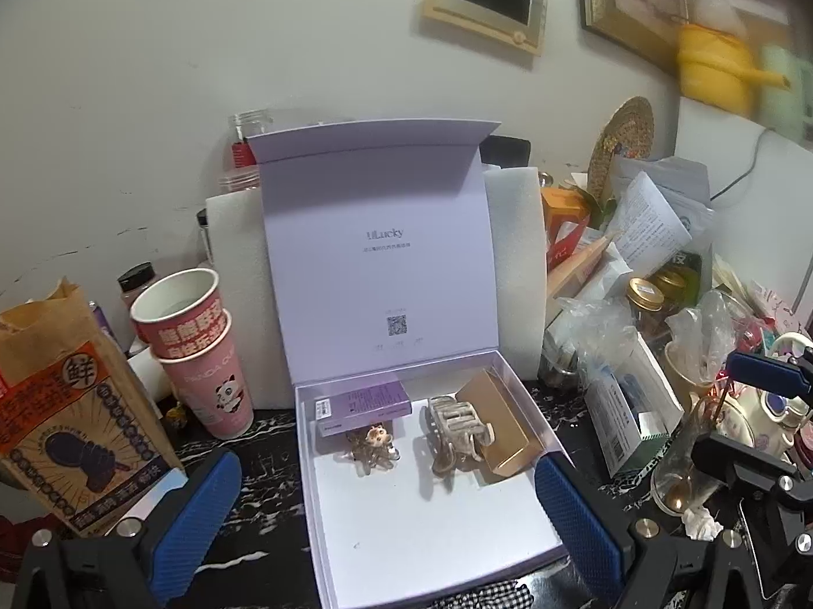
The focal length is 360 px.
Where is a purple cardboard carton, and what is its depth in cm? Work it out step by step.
Position in the image: (352, 410)
Endpoints: (316, 419), (406, 395)
Apparent size = sqrt((406 - 316)^2 + (419 - 395)^2) = 93 px
Real size ≈ 9.0 cm
Distance from the camera = focal length * real size / apparent size = 360 * 9.0 / 93 = 34.8 cm
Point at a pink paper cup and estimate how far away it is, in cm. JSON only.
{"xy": [181, 313], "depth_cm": 25.3}
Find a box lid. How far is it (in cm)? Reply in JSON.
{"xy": [378, 216], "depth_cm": 32.6}
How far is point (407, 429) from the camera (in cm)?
37.5
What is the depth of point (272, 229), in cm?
31.1
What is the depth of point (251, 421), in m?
0.39
